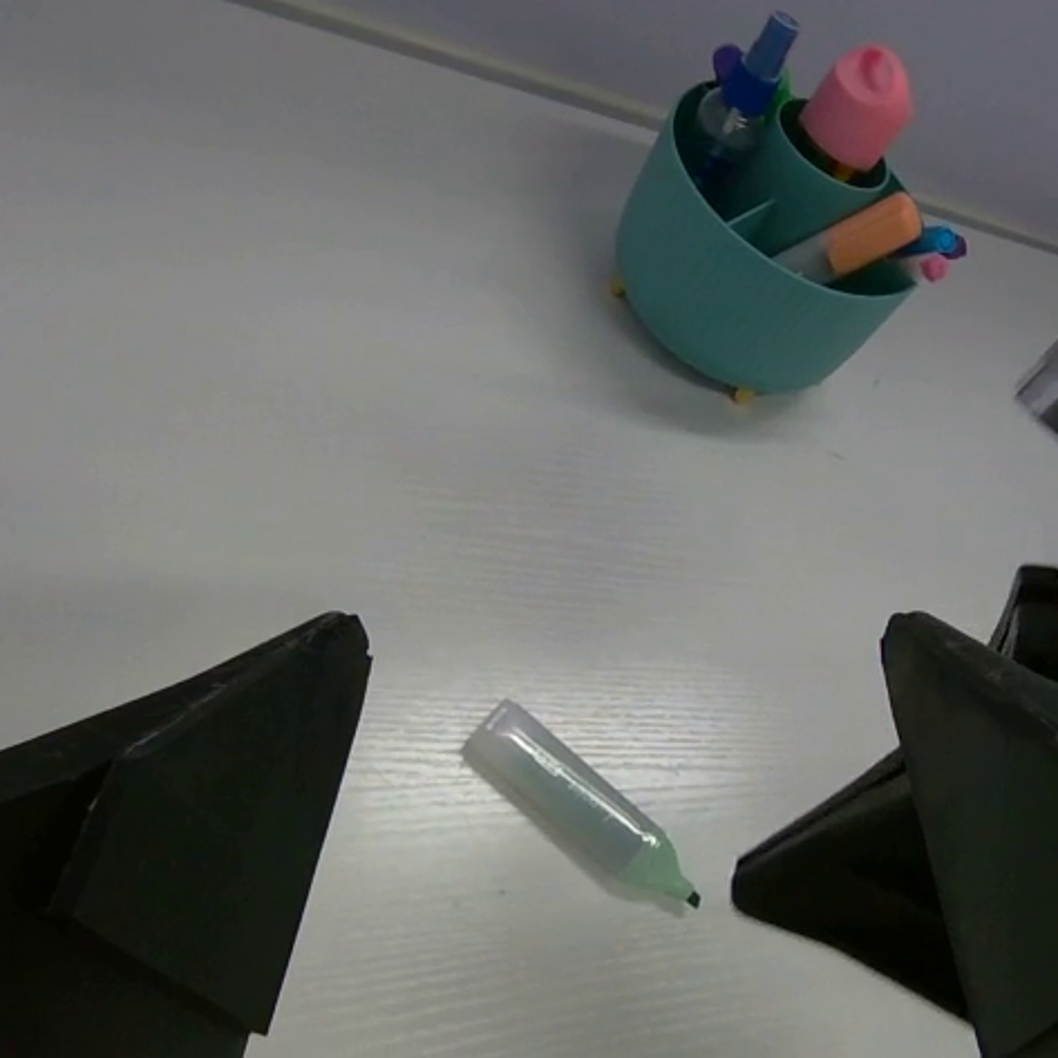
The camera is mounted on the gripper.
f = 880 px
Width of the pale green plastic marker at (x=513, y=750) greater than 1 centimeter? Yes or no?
yes
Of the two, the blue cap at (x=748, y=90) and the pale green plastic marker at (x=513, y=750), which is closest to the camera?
the pale green plastic marker
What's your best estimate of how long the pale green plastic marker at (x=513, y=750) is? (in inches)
about 4.0 inches
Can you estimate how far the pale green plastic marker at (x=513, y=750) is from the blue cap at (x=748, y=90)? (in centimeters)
about 29.7 centimeters
